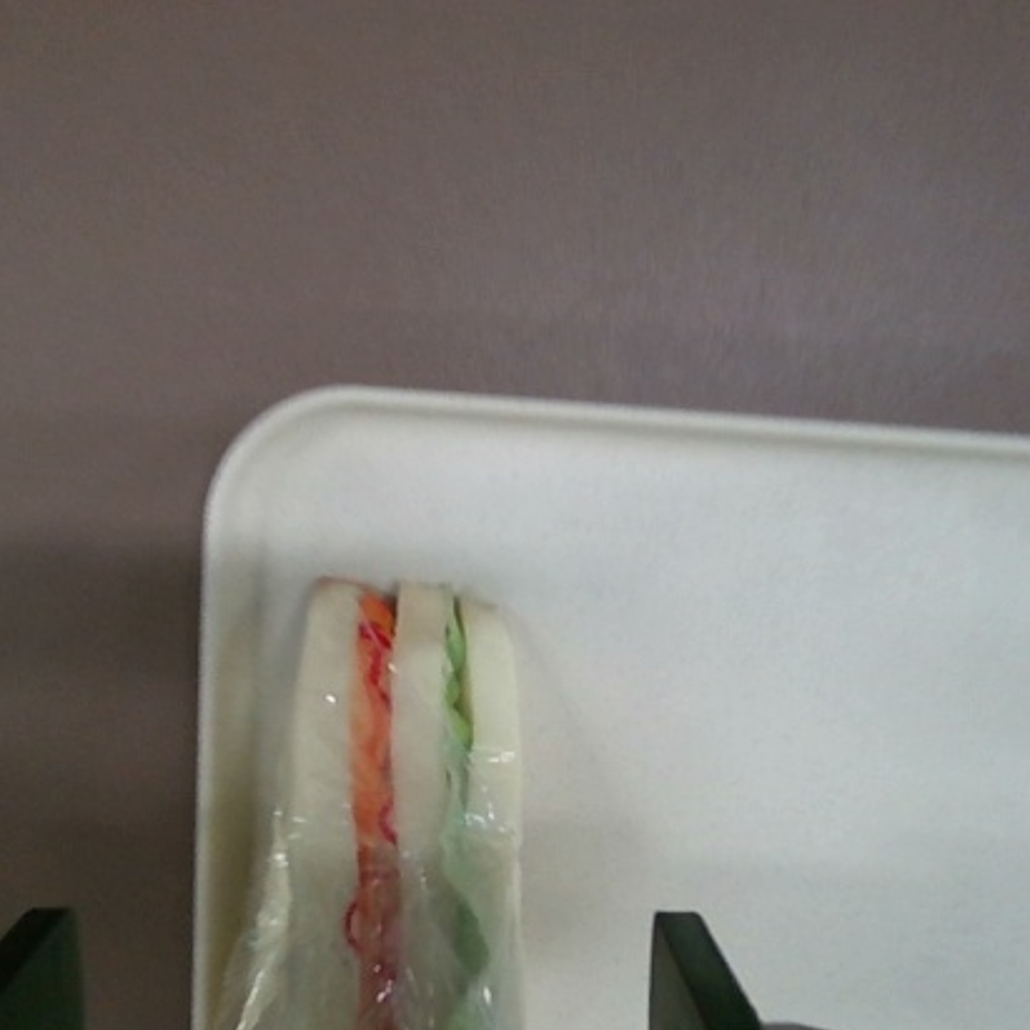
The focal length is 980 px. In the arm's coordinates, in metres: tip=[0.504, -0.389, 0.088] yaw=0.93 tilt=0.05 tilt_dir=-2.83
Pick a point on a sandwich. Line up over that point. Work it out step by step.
Sandwich: pixel (402, 880)
Spot straight below the gripper: (391, 851)
Gap right in the image ≈ 0.001 m
Gap up in the image ≈ -0.005 m
Image right, in the arm's axes = (cos(yaw), sin(yaw)) = (cos(0.93), sin(0.93)) = (0.598, 0.802)
Image up, in the arm's axes = (-sin(yaw), cos(yaw)) = (-0.802, 0.598)
Move = gap right × image right + gap up × image up = 0.001 × (0.598, 0.802) + (-0.005) × (-0.802, 0.598) = (0.005, -0.002) m
Target = tip + move = (0.504, -0.389) + (0.005, -0.002) = (0.509, -0.391) m
Length of the move = √(0.005² + (-0.002)²) = 0.005 m
Lined up before the move (within 0.02 m)? 0.005 < 0.02, so yes
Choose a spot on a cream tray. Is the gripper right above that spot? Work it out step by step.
Cream tray: pixel (840, 728)
Spot straight below the gripper: (391, 851)
Gap right in the image ≈ 0.107 m
Gap up in the image ≈ 0.012 m
Image right, in the arm's axes = (cos(yaw), sin(yaw)) = (cos(0.93), sin(0.93)) = (0.598, 0.802)
Image up, in the arm's axes = (-sin(yaw), cos(yaw)) = (-0.802, 0.598)
Move = gap right × image right + gap up × image up = 0.107 × (0.598, 0.802) + 0.012 × (-0.802, 0.598) = (0.054, 0.093) m
Target = tip + move = (0.504, -0.389) + (0.054, 0.093) = (0.558, -0.296) m
Length of the move = √(0.054² + 0.093²) = 0.108 m
Lined up (within 0.02 m)? 0.108 ≥ 0.02, so no
